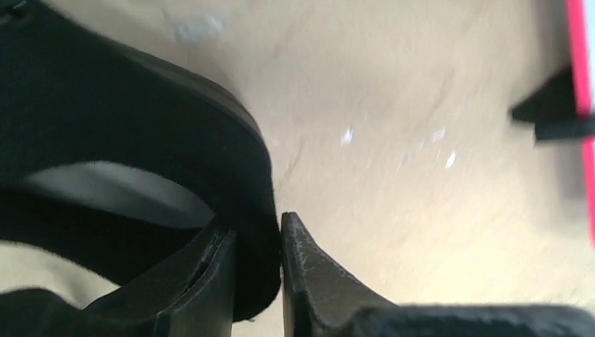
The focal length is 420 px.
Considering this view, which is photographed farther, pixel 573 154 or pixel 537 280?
pixel 537 280

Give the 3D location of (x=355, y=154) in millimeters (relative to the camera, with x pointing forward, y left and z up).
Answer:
(208, -28, 7)

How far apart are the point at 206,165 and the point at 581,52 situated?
0.557 ft

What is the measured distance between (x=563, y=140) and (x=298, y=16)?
0.151 meters

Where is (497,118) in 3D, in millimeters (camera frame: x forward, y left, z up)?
(230, -108, 27)

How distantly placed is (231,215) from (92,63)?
0.063m

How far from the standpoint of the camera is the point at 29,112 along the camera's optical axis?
4.84 inches

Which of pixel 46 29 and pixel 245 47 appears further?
pixel 245 47

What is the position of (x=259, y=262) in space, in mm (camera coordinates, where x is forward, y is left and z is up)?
(137, 12, -30)

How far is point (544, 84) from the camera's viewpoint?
0.228 metres

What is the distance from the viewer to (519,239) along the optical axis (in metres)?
0.306

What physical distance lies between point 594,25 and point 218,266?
0.598ft

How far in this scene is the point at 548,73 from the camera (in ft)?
0.738

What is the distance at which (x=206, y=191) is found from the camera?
0.136 m

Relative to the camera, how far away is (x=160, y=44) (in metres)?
0.148

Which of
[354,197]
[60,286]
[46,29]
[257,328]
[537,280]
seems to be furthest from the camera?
[537,280]

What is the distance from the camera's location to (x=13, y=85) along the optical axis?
12.0 centimetres

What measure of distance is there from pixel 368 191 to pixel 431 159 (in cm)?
3.9

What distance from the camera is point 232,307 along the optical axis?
125 mm

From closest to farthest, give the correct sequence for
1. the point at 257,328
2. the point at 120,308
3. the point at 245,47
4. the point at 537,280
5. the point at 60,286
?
the point at 120,308
the point at 245,47
the point at 60,286
the point at 257,328
the point at 537,280

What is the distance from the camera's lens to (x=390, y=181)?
0.747 ft

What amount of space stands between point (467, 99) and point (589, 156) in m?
0.076
